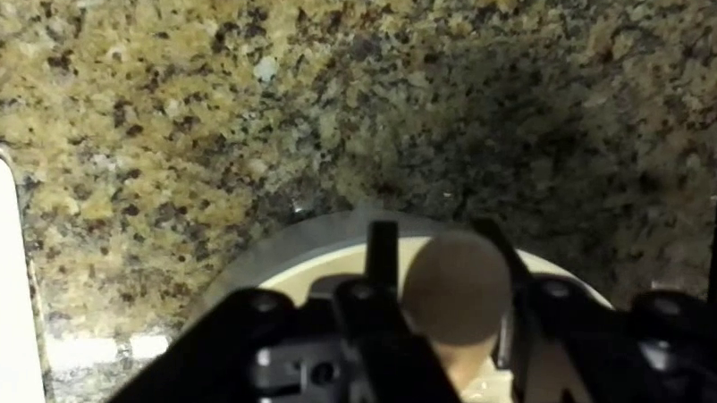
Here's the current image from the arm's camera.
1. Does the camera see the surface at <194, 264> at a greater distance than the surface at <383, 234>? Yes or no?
yes
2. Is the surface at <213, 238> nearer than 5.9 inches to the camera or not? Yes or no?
no
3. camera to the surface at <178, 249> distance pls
It's roughly 13.6 inches from the lens.
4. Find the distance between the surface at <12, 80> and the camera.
It's 12.3 inches away.
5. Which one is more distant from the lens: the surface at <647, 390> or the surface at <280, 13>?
The farther one is the surface at <280, 13>.
